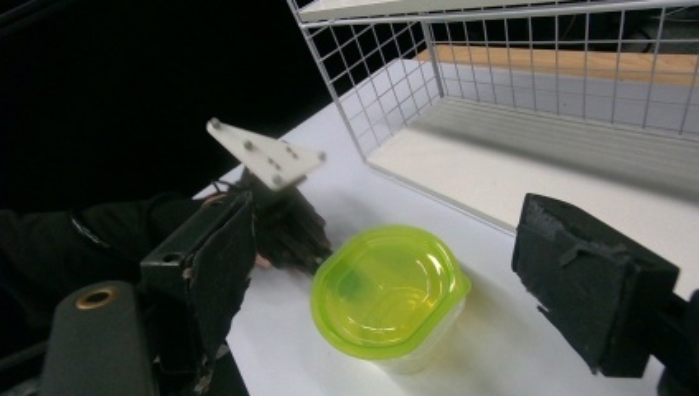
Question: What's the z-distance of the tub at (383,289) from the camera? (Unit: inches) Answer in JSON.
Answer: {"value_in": 10.4}

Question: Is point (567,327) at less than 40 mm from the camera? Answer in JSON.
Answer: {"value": false}

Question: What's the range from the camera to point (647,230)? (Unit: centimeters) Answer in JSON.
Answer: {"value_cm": 25.2}

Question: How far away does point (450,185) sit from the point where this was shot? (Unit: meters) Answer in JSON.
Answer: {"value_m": 0.362}

